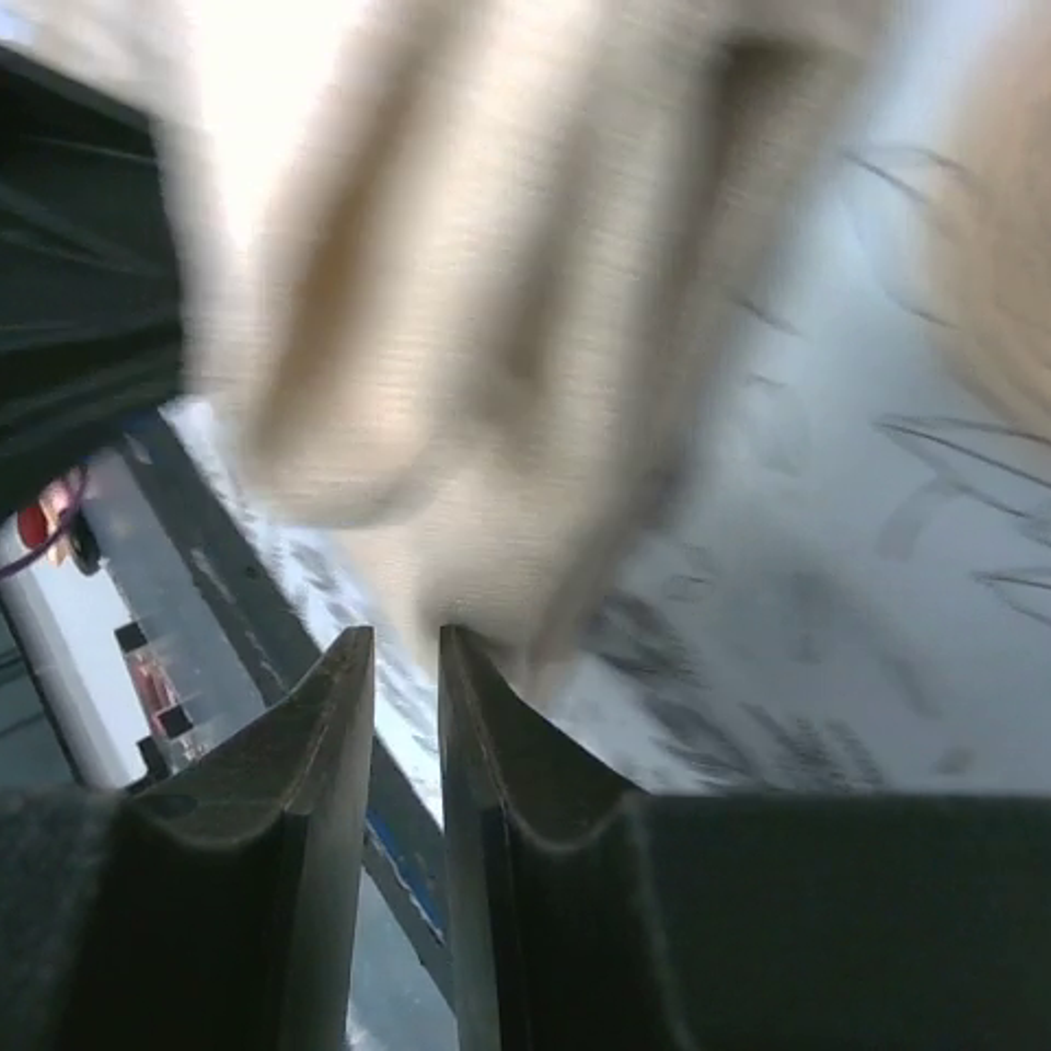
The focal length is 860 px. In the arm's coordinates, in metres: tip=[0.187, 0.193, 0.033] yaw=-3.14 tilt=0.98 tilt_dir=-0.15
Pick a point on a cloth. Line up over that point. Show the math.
Cloth: at (594, 224)
Going straight down, the gripper lands at: (522, 585)
Error right in the picture ≈ 0.013 m
Error up in the picture ≈ 0.076 m
Picture right, in the arm's axes = (cos(yaw), sin(yaw)) = (cos(-3.14), sin(-3.14)) = (-1.000, -0.002)
Picture up, in the arm's axes = (-sin(yaw), cos(yaw)) = (0.002, -1.000)
Move = error right × picture right + error up × picture up = 0.013 × (-1.000, -0.002) + 0.076 × (0.002, -1.000) = (-0.013, -0.076) m
Goal = tip + move = (0.187, 0.193) + (-0.013, -0.076) = (0.174, 0.117) m
Distance to move = √((-0.013)² + (-0.076)²) = 0.077 m
Lined up already (within 0.02 m)? 0.077 ≥ 0.02, so no
